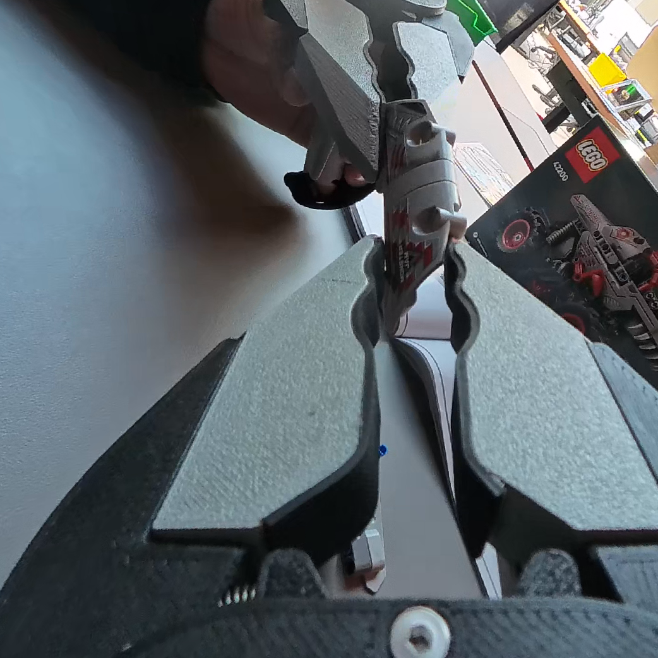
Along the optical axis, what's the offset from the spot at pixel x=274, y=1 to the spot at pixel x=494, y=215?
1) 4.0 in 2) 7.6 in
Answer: 2)
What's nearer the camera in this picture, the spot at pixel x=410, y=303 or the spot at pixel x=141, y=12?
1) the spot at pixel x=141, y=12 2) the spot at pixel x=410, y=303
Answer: 2)
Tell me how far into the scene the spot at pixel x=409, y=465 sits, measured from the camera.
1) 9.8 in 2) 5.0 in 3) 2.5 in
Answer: 1)
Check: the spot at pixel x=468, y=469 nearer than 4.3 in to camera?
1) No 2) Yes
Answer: 2)
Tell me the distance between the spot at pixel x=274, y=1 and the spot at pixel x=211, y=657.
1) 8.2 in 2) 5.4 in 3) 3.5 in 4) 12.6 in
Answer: 1)
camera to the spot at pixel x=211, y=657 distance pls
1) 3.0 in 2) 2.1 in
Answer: 2)
